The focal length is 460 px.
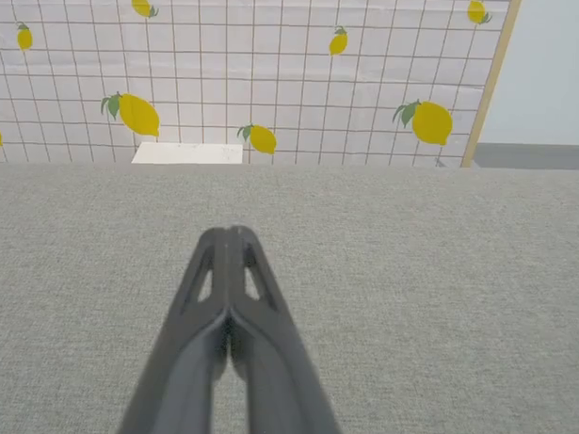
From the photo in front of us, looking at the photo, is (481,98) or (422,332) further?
(481,98)

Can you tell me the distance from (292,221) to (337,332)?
0.110m

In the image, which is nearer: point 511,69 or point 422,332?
point 422,332

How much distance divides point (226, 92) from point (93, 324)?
2.291ft

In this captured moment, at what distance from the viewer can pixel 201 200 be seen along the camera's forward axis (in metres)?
0.373

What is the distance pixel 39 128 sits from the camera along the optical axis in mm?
884

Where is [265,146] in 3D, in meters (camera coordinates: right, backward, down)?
(-0.051, -0.953, -0.148)

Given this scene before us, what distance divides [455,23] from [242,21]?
1.217 feet

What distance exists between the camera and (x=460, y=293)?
0.304 m

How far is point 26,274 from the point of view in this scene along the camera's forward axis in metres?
0.282

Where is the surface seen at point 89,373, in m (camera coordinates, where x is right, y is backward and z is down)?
(-0.104, -0.227, 0.082)

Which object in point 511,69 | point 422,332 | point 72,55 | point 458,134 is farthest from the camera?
point 511,69

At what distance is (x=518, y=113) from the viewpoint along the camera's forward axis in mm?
1164

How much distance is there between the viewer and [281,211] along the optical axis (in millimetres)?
369

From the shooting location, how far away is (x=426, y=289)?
0.997ft

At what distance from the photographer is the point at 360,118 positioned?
3.067ft

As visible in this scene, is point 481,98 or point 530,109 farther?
point 530,109

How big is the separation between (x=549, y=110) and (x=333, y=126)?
565 millimetres

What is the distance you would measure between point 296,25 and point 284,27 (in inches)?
0.79

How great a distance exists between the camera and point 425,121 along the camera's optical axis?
0.947m

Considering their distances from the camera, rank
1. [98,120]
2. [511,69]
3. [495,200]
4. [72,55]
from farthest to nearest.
[511,69]
[98,120]
[72,55]
[495,200]

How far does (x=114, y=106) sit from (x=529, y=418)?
2.785 ft

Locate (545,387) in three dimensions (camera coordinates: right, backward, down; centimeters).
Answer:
(12.8, -25.3, 8.6)
